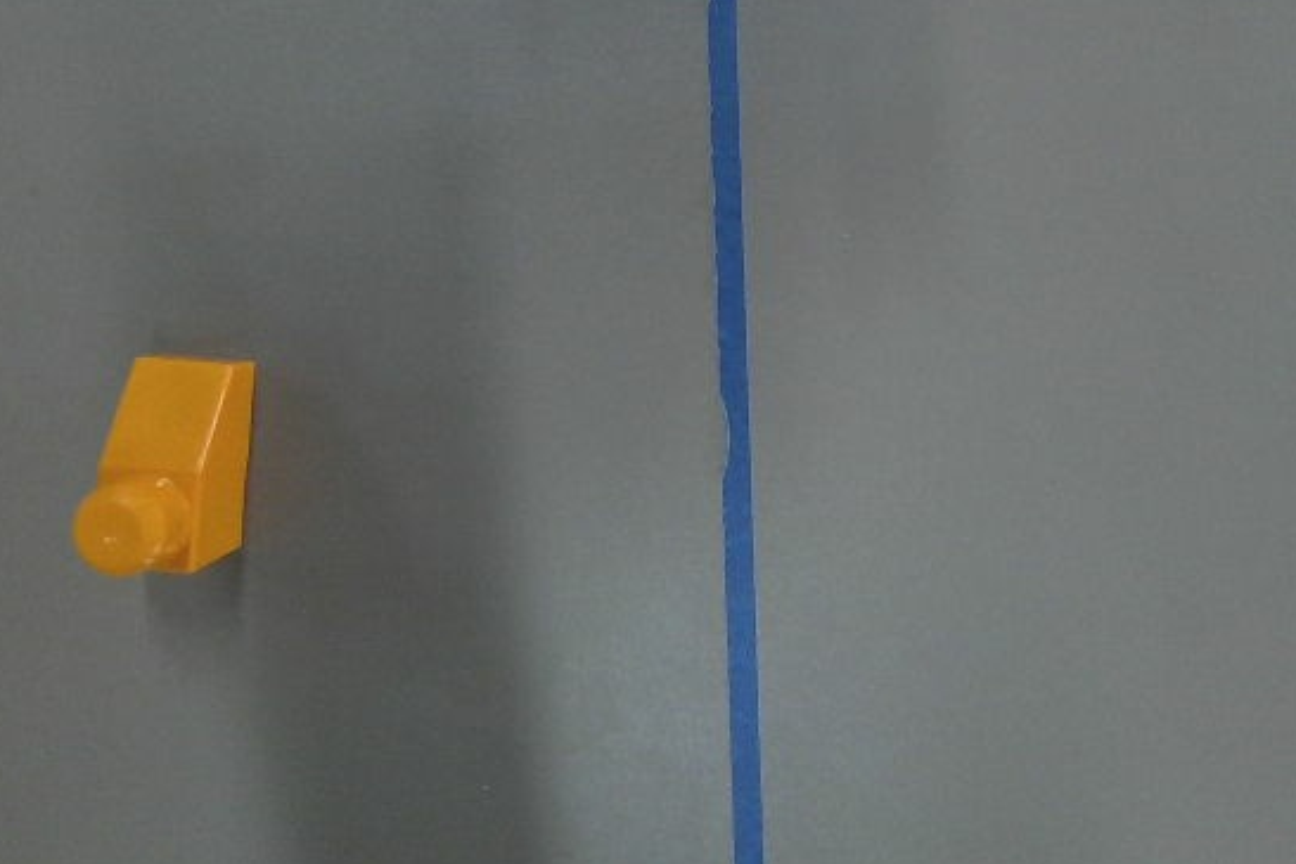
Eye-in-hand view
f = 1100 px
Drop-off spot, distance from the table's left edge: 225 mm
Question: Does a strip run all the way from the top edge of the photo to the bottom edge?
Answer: Yes, a strip runs from the top edge to the bottom edge.

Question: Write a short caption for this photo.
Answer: Orange toy brick beside blue tape

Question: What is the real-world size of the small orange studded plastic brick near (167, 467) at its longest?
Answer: Best guess, 0.066 m.

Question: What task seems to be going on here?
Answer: It looks like a task of picking up or moving a small plastic piece on a surface divided by a line.

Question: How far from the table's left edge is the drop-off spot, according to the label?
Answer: The label puts the drop-off spot 225 mm from the table's left edge.

